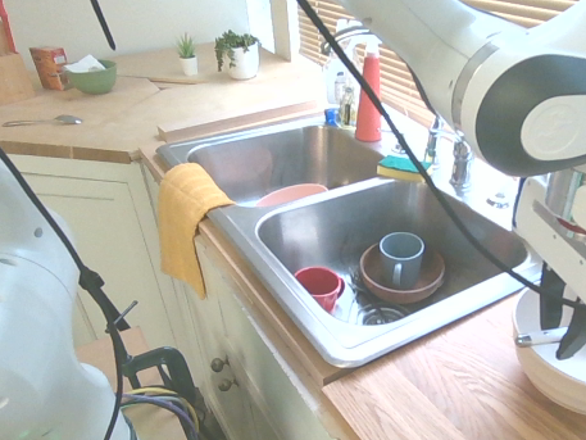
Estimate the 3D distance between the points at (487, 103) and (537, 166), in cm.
5.7
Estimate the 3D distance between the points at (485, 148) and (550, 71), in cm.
6.2
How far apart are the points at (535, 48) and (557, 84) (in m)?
0.029
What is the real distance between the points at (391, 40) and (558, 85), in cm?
15.0
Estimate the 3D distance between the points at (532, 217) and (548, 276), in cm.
6.4
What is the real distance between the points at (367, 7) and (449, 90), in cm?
8.7
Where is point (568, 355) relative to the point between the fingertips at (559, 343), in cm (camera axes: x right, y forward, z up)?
-0.3, -3.1, -0.9
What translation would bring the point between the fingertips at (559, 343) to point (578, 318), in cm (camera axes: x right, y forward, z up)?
-0.7, -6.3, 3.2
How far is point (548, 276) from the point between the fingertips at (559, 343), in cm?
7.9
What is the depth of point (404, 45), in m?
0.408
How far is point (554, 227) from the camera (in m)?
0.485
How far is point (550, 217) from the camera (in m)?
0.493
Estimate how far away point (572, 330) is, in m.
0.497
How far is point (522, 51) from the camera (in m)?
0.325
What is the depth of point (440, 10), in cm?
39.8
